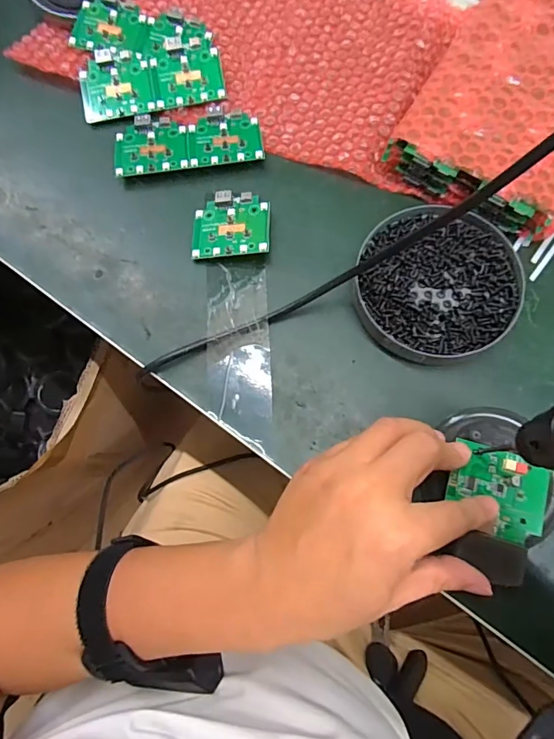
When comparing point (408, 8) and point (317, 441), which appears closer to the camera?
point (317, 441)

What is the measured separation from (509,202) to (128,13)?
1.169 ft

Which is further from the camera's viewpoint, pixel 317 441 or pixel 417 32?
pixel 417 32

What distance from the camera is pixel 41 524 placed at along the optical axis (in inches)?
25.58

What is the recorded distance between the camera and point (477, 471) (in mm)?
284

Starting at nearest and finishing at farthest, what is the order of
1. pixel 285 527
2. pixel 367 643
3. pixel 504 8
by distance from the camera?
1. pixel 285 527
2. pixel 504 8
3. pixel 367 643

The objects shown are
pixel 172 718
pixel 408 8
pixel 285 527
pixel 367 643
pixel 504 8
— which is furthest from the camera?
pixel 367 643

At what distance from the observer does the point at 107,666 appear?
271mm

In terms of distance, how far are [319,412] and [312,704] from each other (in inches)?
7.80

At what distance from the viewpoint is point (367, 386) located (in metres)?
0.318

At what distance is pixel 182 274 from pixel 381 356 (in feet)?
0.525

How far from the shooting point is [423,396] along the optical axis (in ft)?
1.026

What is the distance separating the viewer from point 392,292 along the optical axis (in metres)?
0.312

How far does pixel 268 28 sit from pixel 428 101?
171mm

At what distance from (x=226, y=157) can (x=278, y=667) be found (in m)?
0.387

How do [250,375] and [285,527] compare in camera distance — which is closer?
[285,527]

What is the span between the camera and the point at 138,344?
0.327m

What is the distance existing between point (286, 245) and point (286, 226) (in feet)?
0.055

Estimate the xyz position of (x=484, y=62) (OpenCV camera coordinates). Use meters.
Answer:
(0.156, -0.230, 0.339)

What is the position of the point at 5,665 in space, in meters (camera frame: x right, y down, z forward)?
(-0.171, 0.187, 0.285)

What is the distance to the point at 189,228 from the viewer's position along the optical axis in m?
0.352

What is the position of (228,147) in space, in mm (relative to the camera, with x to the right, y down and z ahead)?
(-38, -176, 358)

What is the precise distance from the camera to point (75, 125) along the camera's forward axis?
1.263 feet
